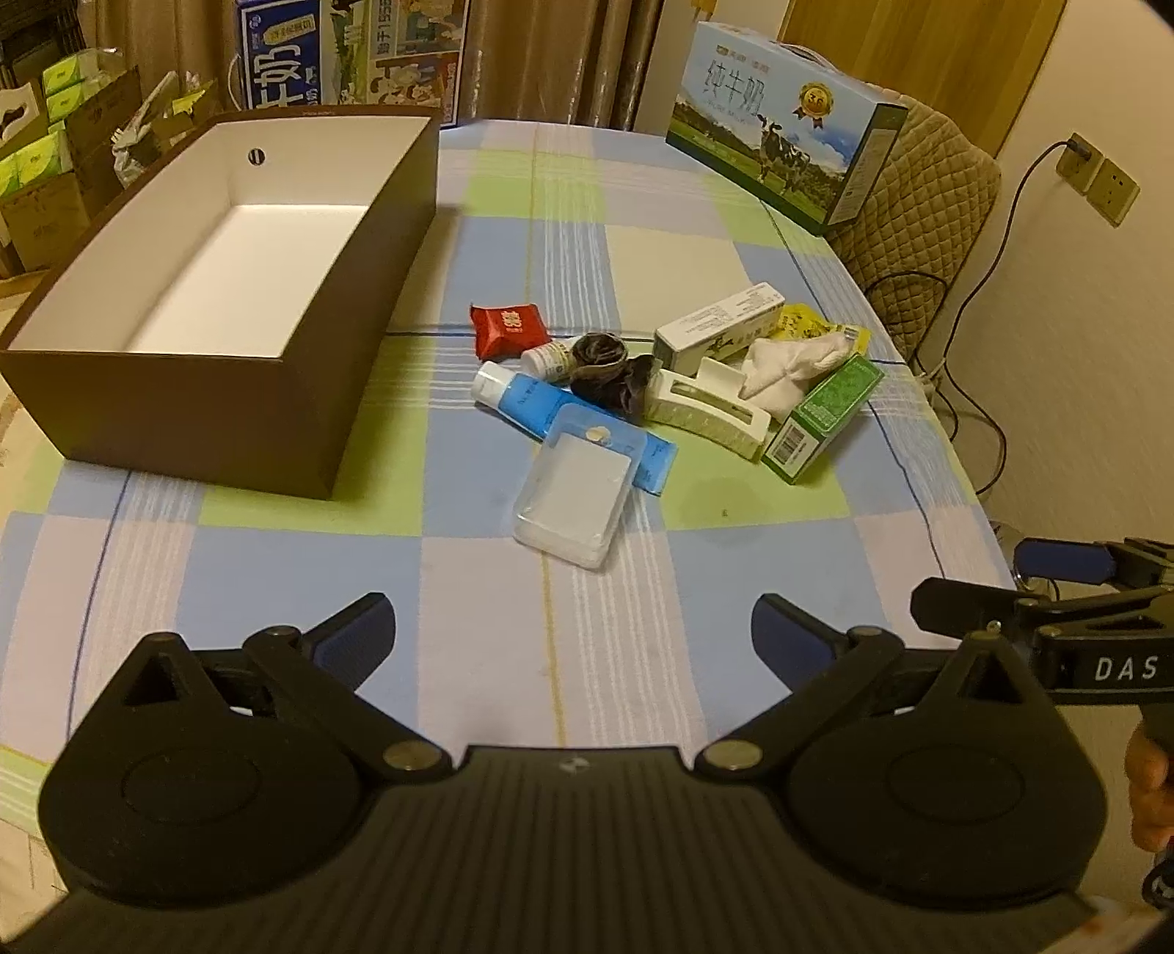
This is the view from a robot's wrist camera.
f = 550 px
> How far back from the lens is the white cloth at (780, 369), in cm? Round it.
That's 37 centimeters.
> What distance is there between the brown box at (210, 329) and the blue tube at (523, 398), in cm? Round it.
The distance is about 27 centimeters.
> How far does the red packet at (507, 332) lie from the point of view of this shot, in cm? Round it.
The red packet at (507, 332) sits about 38 centimeters away.
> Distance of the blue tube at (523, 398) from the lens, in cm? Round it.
Maybe 35 centimeters.
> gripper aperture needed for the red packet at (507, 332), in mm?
Probably around 38 millimeters.
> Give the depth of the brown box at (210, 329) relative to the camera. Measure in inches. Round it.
Its depth is about 14 inches.
